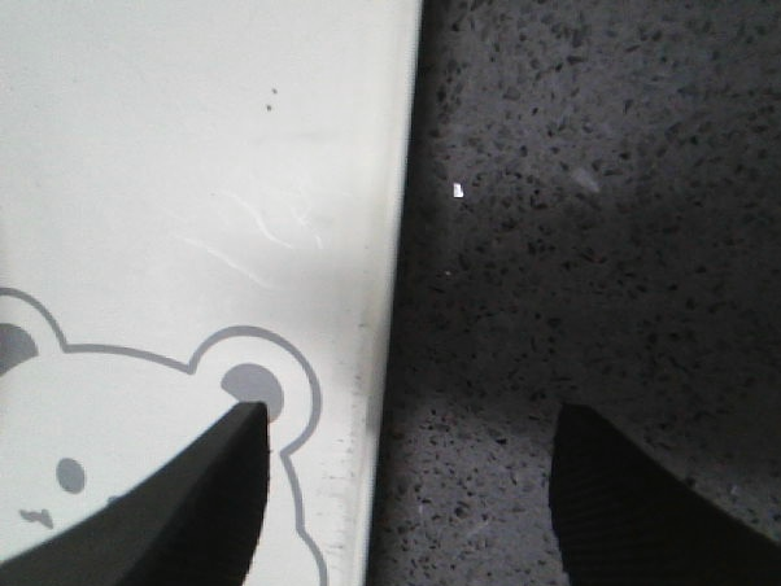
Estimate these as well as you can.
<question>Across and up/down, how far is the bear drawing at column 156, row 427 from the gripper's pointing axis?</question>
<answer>left by 7.0 cm; down by 2.6 cm</answer>
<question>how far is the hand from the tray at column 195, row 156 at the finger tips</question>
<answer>9.1 cm</answer>
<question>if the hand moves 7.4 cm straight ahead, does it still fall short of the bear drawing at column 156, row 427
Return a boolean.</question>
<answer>false</answer>
